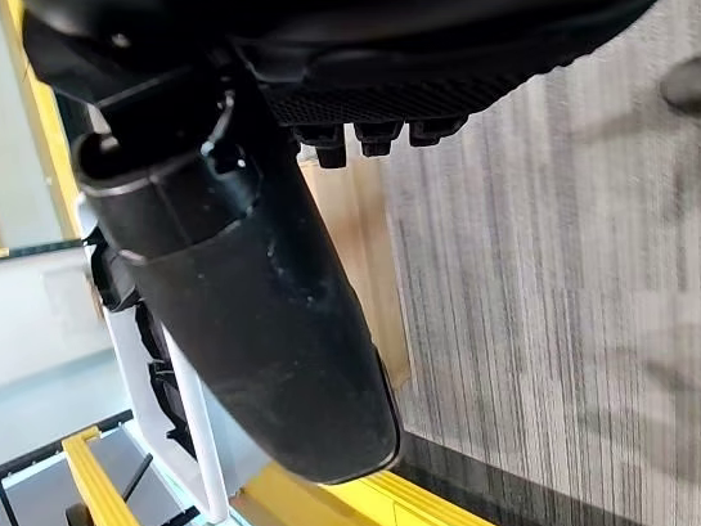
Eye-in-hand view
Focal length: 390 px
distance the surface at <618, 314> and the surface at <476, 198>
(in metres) That's roughly 0.274 metres.
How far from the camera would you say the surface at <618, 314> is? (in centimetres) The camera is 58.3 centimetres from the surface at <618, 314>.
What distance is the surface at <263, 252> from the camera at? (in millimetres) I'd estimate 65 millimetres.
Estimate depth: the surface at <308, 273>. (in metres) I'd say 0.072 metres.
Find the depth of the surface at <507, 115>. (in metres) Roughly 0.623 metres.
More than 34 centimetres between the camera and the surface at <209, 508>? Yes.
